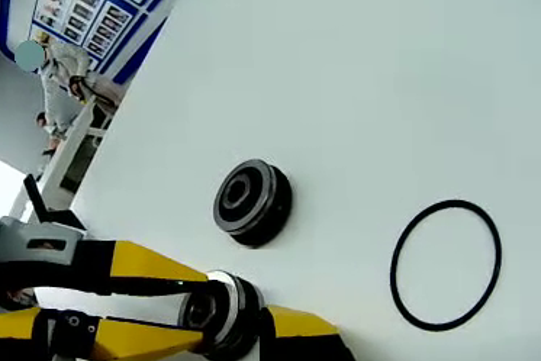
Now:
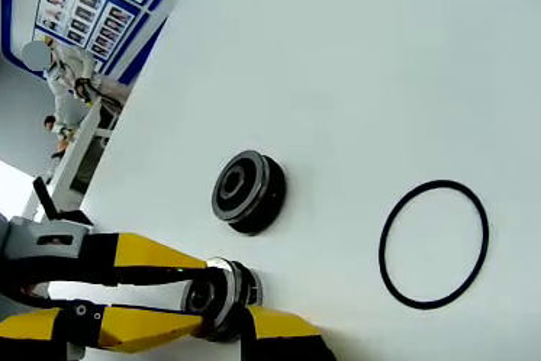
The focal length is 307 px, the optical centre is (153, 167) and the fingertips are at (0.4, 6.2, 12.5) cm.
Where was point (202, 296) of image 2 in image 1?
[202, 311]
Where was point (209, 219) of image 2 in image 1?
[210, 229]
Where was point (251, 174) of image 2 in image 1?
[257, 184]
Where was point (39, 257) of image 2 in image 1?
[29, 261]
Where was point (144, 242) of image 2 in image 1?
[141, 252]
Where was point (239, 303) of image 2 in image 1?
[242, 316]
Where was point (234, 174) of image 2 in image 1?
[238, 183]
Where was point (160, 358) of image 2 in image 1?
out of view
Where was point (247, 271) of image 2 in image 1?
[250, 287]
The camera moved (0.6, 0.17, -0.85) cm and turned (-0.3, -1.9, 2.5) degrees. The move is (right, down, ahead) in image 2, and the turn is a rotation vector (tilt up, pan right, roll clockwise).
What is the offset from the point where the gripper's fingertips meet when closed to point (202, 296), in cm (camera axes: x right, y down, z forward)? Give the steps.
Match in image 1: (202, 311)
Lens distortion: large, but it has little effect on this depth
Without the rotation = (202, 311) rotated by (0.3, 1.9, -2.5) degrees = (219, 307)
Parallax in x = 219 - 202 = 17 px
Pixels from centre = 219 - 153 = 66 px
Depth = (focal length * move right - pixels from centre * move ahead) / parallax = (307 * 0.6 - 66 * (-0.85)) / 17 = (184.2 - (-56.1)) / 17 = 240.3 / 17 = 14.1 cm
Right of the camera ≈ 2.4 cm
Down from the camera ≈ 6.4 cm
Offset = (right, down, depth) - fingertips = (2.4, 6.4, 14.1) - (0.4, 6.2, 12.5) = (2.0, 0.2, 1.6) cm
If I closed now, would that point be between the fingertips? no
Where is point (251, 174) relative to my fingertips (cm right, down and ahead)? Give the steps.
Match in image 1: (257, 184)
Lens distortion: small
Without the rotation = (257, 184) rotated by (0.3, 1.9, -2.5) degrees = (269, 178)
Parallax in x = 269 - 251 = 18 px
Pixels from centre = 269 - 153 = 116 px
Depth = (focal length * move right - pixels from centre * move ahead) / parallax = (307 * 0.6 - 116 * (-0.85)) / 18 = (184.2 - (-98.6)) / 18 = 282.8 / 18 = 15.7 cm
Right of the camera ≈ 5.2 cm
Down from the camera ≈ 0.4 cm
Offset = (right, down, depth) - fingertips = (5.2, 0.4, 15.7) - (0.4, 6.2, 12.5) = (4.8, -5.8, 3.2) cm
If I closed now, would that point be between the fingertips? no
